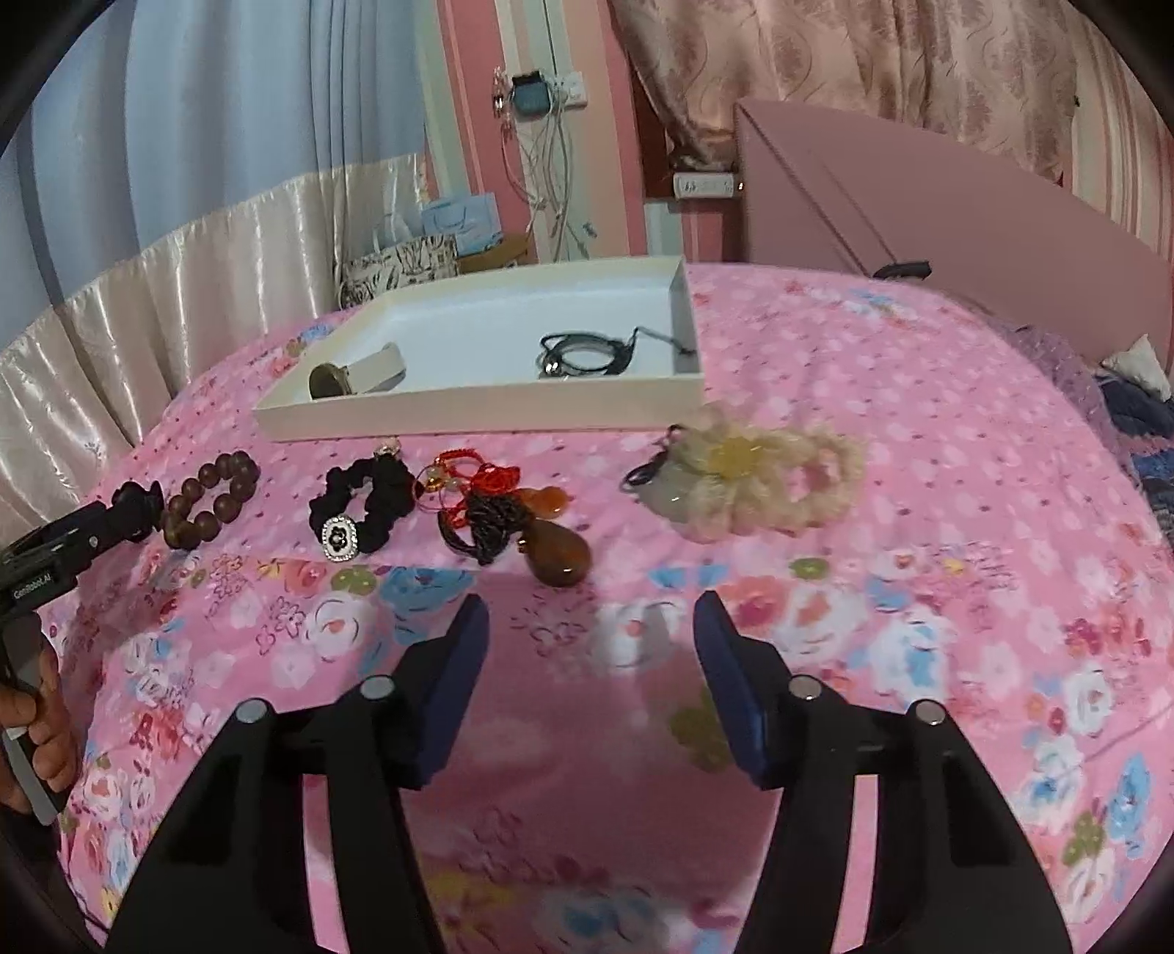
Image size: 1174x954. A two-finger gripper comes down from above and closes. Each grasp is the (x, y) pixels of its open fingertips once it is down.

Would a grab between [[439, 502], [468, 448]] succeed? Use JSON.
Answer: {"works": true}

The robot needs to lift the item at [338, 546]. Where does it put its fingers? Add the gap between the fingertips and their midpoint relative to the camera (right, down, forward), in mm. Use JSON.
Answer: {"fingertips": [[421, 558], [491, 449]], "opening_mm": 78, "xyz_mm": [-63, 8, 214]}

